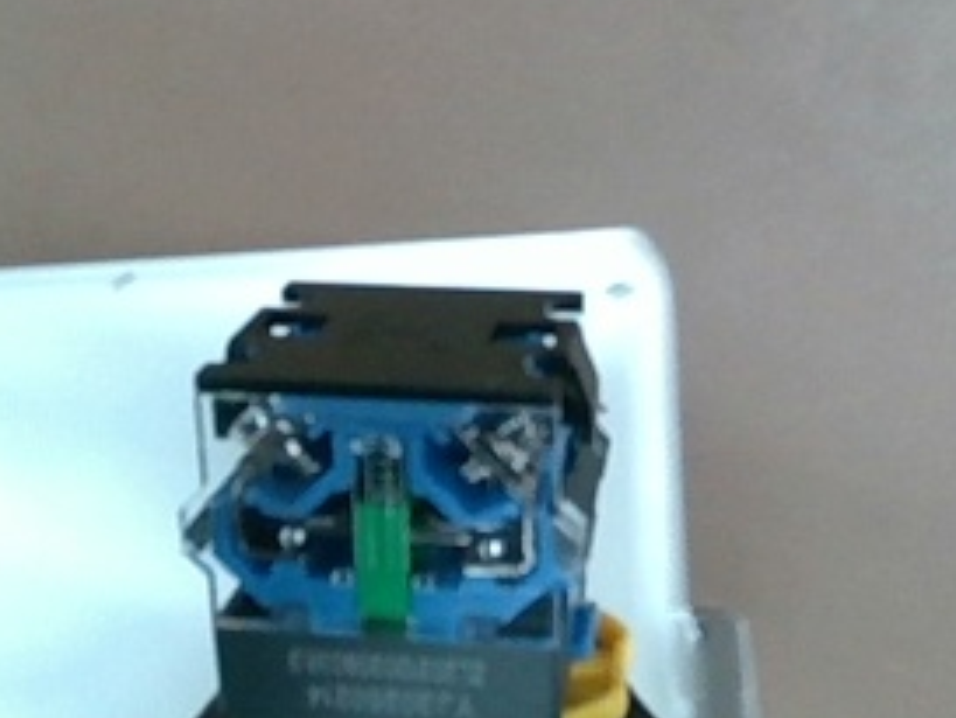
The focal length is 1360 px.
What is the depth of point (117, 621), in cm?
26.7
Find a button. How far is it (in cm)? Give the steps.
Location: (400, 562)
Opposite edges: (187, 530), (593, 530)
Size in pixels = 593 - 187 = 406 px
Physical size ≈ 3.7 cm
Depth = focal length * physical size / size in pixels = 1360 * 3.7 / 406 = 12.4 cm
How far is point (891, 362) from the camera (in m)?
0.442
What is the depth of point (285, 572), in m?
0.122
